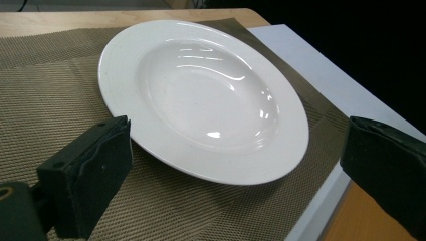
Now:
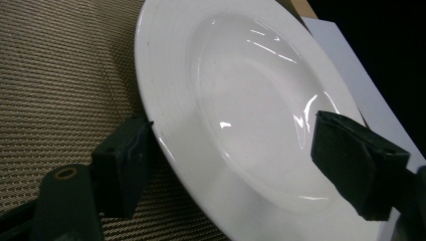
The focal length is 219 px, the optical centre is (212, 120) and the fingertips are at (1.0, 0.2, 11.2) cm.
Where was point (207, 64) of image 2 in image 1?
[158, 80]
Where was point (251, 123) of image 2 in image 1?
[200, 110]
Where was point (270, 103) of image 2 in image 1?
[216, 95]
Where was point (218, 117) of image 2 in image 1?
[170, 111]
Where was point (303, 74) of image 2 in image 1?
[240, 69]
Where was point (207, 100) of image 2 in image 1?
[159, 102]
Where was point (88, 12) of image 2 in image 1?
[75, 68]
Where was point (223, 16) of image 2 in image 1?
[161, 46]
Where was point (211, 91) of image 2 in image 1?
[163, 96]
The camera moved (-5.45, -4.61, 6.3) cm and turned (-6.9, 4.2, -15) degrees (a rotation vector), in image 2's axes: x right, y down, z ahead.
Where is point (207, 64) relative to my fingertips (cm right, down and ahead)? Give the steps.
Same point in image 1: (158, 80)
Lens distortion: small
Without the rotation = (158, 80) rotated by (6.9, -4.2, 15) degrees = (155, 36)
Disparity in x = 155 - 207 = -52 px
Pixels from centre = 155 - 212 = -57 px
Depth = (focal length × move right - pixels from centre × move ahead) / disparity = (219 × (-5.45) - (-57) × 6.3) / (-52) = (-1193.55 - (-359.1)) / (-52) = -834.45 / (-52) = 16.0 cm
Right of the camera = (x - centre x) × depth / focal length = (207 - 212) × 16.0 / 219 = -0.4 cm
Down from the camera = (y - centre y) × depth / focal length = (64 - 120) × 16.0 / 219 = -4.1 cm
From the fingertips = (right, down, depth) - fingertips = (-0.4, -4.1, 16.0) - (1.0, 0.2, 11.2) = (-1.4, -4.3, 4.8) cm
Between the fingers? no
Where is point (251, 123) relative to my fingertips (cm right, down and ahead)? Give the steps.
Same point in image 1: (200, 110)
Lens distortion: small
Without the rotation = (200, 110) rotated by (6.9, -4.2, 15) degrees = (190, 78)
Disparity in x = 190 - 251 = -61 px
Pixels from centre = 190 - 212 = -22 px
Depth = (focal length × move right - pixels from centre × move ahead) / disparity = (219 × (-5.45) - (-22) × 6.3) / (-61) = (-1193.55 - (-138.6)) / (-61) = -1054.95 / (-61) = 17.3 cm
Right of the camera = (x - centre x) × depth / focal length = (251 - 212) × 17.3 / 219 = 3.1 cm
Down from the camera = (y - centre y) × depth / focal length = (123 - 120) × 17.3 / 219 = 0.2 cm
From the fingertips = (right, down, depth) - fingertips = (3.1, 0.2, 17.3) - (1.0, 0.2, 11.2) = (2.1, 0.0, 6.1) cm
Between the fingers? no
